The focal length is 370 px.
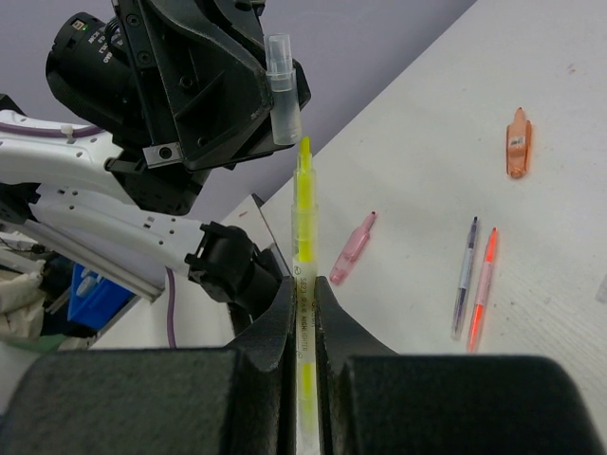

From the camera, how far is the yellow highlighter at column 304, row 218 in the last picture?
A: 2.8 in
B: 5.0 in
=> B
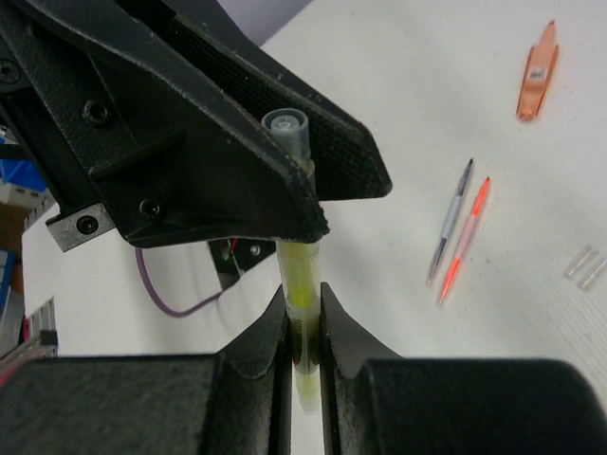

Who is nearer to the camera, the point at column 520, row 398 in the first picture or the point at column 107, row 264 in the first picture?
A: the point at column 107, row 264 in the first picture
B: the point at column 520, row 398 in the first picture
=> B
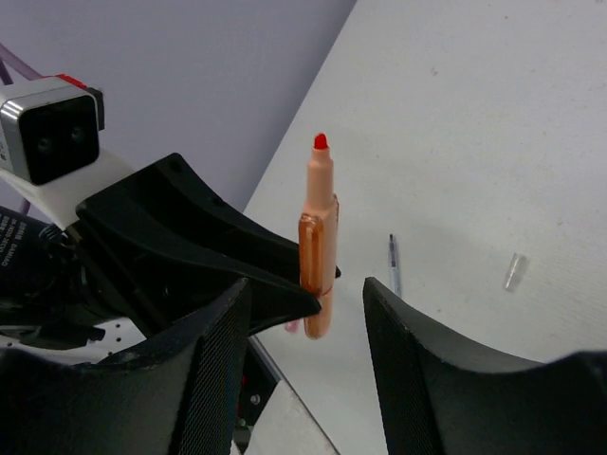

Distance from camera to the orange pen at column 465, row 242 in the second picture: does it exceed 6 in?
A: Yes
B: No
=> A
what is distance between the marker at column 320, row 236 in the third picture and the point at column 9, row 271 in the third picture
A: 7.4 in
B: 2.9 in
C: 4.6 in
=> A
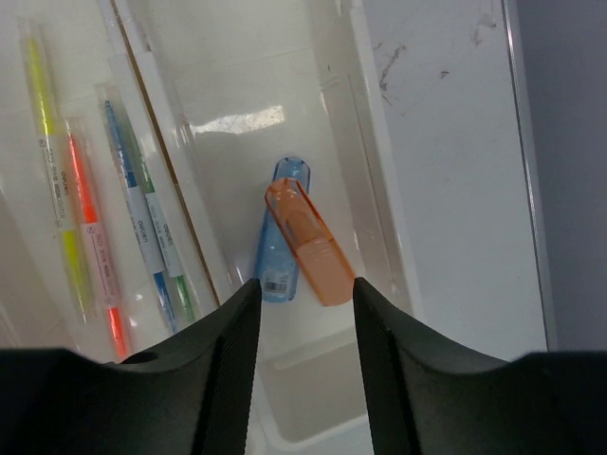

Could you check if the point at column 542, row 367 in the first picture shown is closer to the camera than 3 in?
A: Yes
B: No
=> A
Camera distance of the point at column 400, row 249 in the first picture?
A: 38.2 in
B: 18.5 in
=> B
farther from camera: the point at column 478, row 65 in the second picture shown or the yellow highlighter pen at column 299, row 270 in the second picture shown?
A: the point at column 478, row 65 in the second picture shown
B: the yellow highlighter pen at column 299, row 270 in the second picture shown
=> A
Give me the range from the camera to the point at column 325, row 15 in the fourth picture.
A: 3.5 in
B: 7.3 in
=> B
